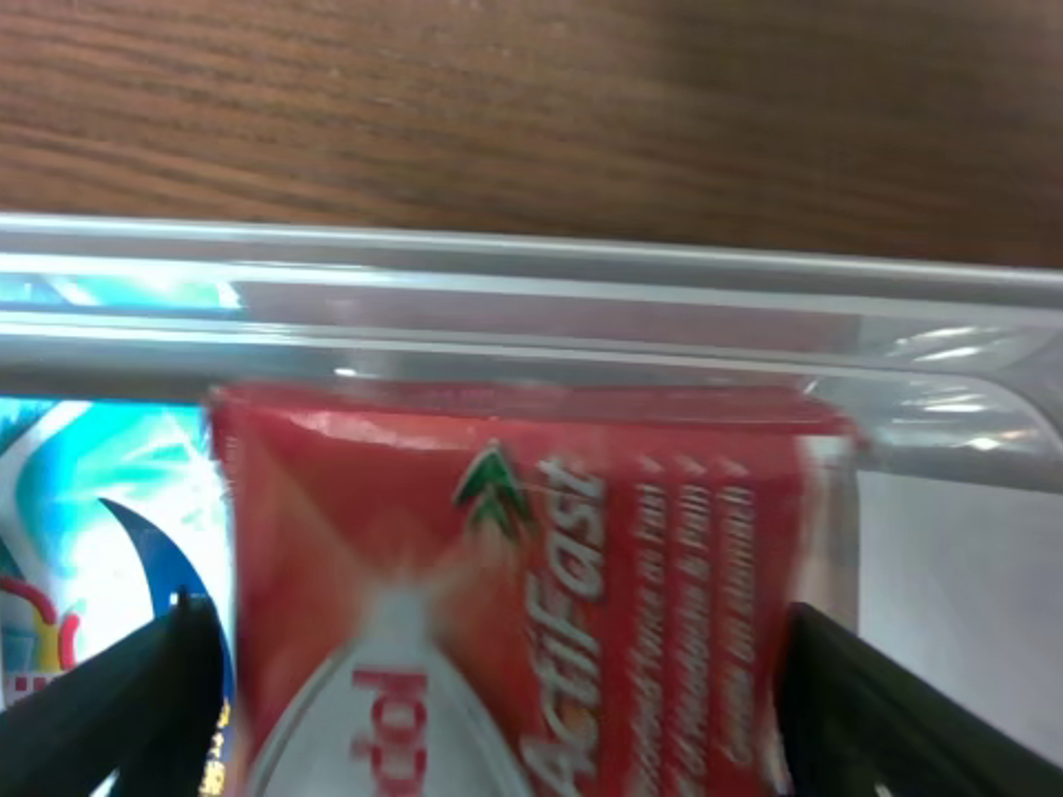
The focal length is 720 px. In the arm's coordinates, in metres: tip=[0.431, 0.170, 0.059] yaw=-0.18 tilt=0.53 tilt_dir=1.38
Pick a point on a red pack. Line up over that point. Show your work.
Red pack: pixel (519, 545)
Spot straight below the gripper: (494, 659)
Offset right in the image ≈ 0.002 m
Offset up in the image ≈ 0.016 m
Image right, in the arm's axes = (cos(yaw), sin(yaw)) = (cos(-0.18), sin(-0.18)) = (0.984, -0.179)
Image up, in the arm's axes = (-sin(yaw), cos(yaw)) = (0.179, 0.984)
Move = offset right · image right + offset up · image up = 0.002 · (0.984, -0.179) + 0.016 · (0.179, 0.984) = (0.005, 0.015) m
Target = tip + move = (0.431, 0.170) + (0.005, 0.015) = (0.436, 0.185) m
Distance to move = √(0.005² + 0.015²) = 0.016 m
Lined up before the move (within 0.02 m)? 0.016 < 0.02, so yes
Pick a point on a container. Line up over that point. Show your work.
Container: pixel (1017, 379)
Spot straight below the gripper: (494, 659)
Offset right in the image ≈ 0.123 m
Offset up in the image ≈ 0.047 m
Image right, in the arm's axes = (cos(yaw), sin(yaw)) = (cos(-0.18), sin(-0.18)) = (0.984, -0.179)
Image up, in the arm's axes = (-sin(yaw), cos(yaw)) = (0.179, 0.984)
Move = offset right · image right + offset up · image up = 0.123 · (0.984, -0.179) + 0.047 · (0.179, 0.984) = (0.129, 0.024) m
Target = tip + move = (0.431, 0.170) + (0.129, 0.024) = (0.560, 0.194) m
Distance to move = √(0.129² + 0.024²) = 0.131 m
Lined up before the move (within 0.02 m)? 0.131 ≥ 0.02, so no
